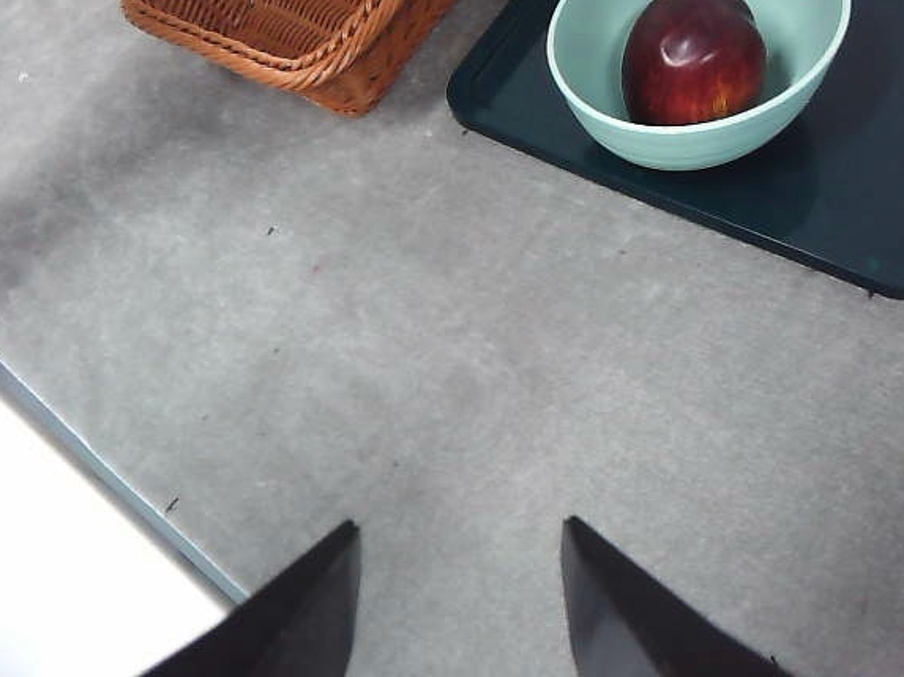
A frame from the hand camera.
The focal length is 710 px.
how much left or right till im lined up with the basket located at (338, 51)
5.9 cm to the left.
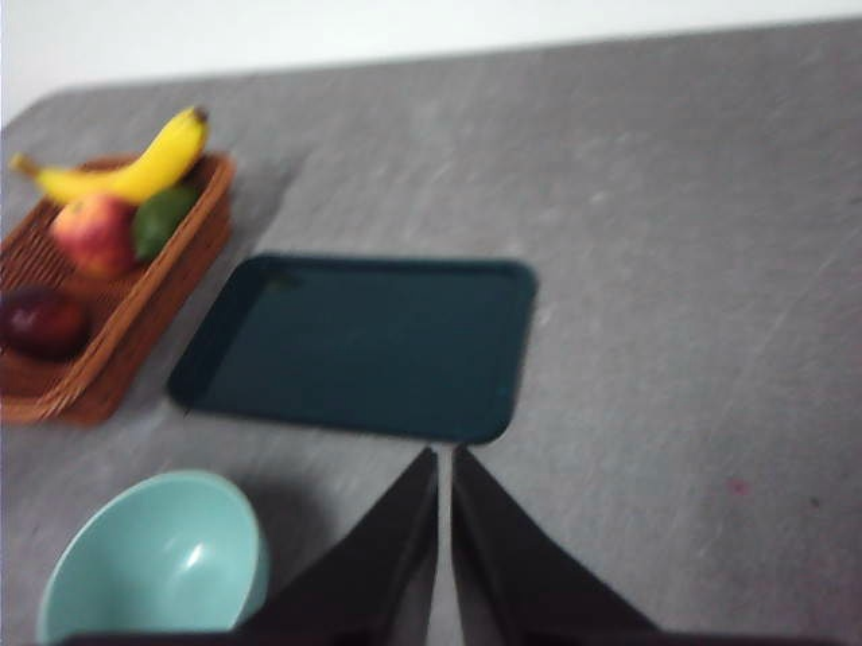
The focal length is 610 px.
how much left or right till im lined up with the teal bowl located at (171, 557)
16.3 cm to the left.
